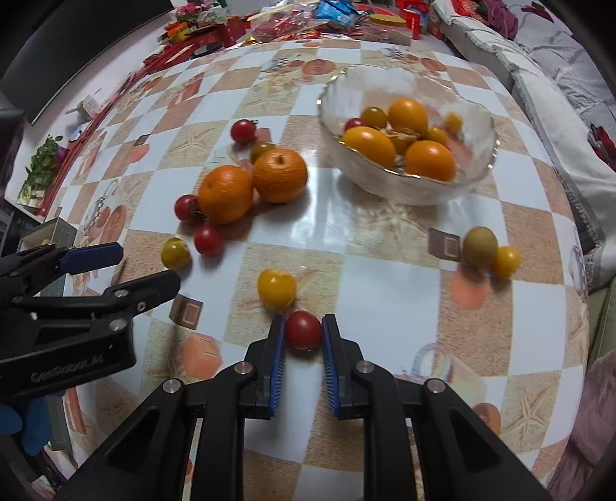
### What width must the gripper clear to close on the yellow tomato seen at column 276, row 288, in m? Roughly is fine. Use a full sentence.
The yellow tomato seen at column 276, row 288 has a width of 0.02 metres.

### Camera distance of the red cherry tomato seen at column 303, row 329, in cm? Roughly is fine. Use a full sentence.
Measured from the camera, the red cherry tomato seen at column 303, row 329 is 11 centimetres away.

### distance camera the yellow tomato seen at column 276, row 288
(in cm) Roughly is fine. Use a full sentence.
From where the picture was taken, the yellow tomato seen at column 276, row 288 is about 12 centimetres away.

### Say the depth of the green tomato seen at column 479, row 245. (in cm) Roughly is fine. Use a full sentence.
The camera is separated from the green tomato seen at column 479, row 245 by 11 centimetres.

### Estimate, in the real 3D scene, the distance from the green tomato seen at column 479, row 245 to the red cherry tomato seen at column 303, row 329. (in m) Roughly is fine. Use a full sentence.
From the green tomato seen at column 479, row 245 to the red cherry tomato seen at column 303, row 329 it is 0.11 metres.

